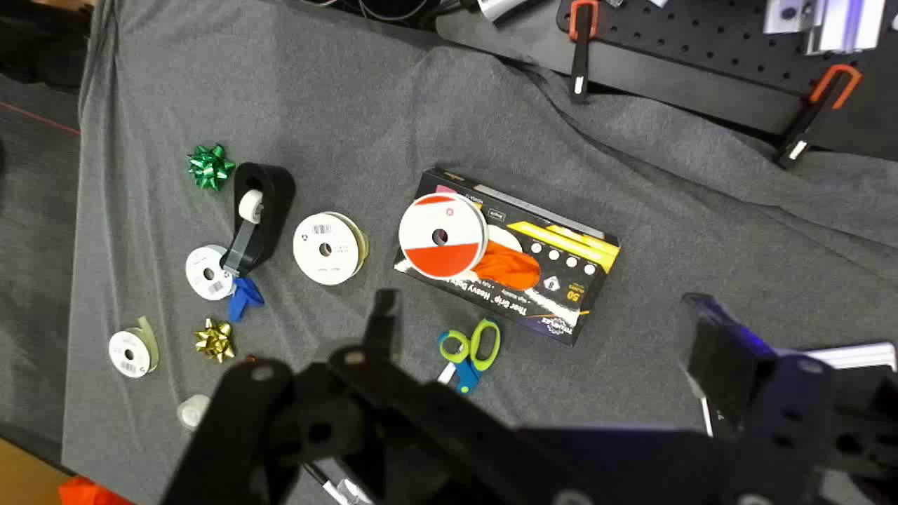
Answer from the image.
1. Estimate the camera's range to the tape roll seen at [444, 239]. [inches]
About 23.8 in
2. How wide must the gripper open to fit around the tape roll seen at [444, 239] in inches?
About 4.2 in
